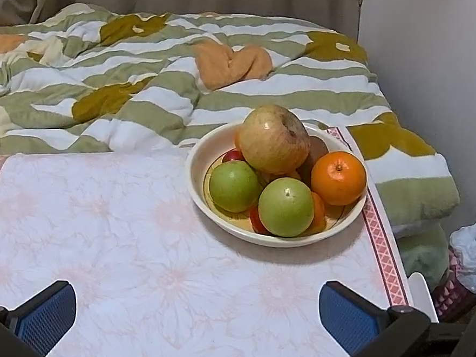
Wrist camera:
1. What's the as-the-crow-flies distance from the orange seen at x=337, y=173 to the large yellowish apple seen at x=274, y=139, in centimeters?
Roughly 7.4 cm in a straight line.
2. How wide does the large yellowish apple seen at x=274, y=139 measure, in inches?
The large yellowish apple seen at x=274, y=139: about 2.8 in.
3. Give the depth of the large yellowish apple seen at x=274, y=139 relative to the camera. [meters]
Somewhere near 0.380 m.
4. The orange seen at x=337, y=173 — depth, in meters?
Depth: 0.386 m.
